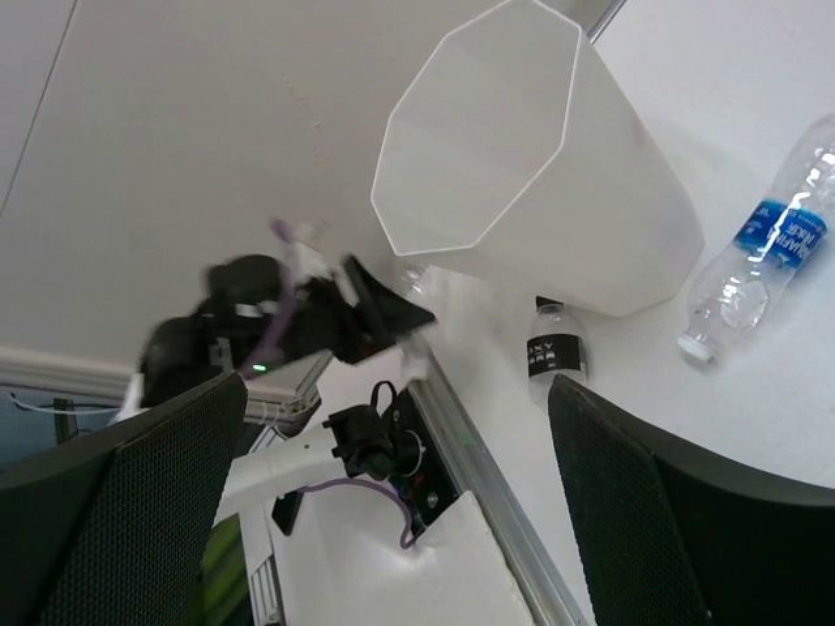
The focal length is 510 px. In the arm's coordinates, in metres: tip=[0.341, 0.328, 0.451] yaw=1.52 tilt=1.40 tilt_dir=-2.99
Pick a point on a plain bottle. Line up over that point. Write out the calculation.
Plain bottle: at (744, 281)
Where the gripper would land: (795, 489)
Gap right in the image ≈ 0.015 m, ignoring height (the point only appears left of the landing spot because of the viewpoint)
Gap up in the image ≈ 0.171 m
Image right, in the arm's axes = (cos(yaw), sin(yaw)) = (cos(1.52), sin(1.52)) = (0.051, 0.999)
Image up, in the arm's axes = (-sin(yaw), cos(yaw)) = (-0.999, 0.051)
Move = gap right × image right + gap up × image up = 0.015 × (0.051, 0.999) + 0.171 × (-0.999, 0.051) = (-0.170, 0.024) m
Goal = tip + move = (0.341, 0.328) + (-0.170, 0.024) = (0.171, 0.352) m
Length of the move = √((-0.170)² + 0.024²) = 0.172 m
Lined up before moving (within 0.02 m)? 0.172 ≥ 0.02, so no
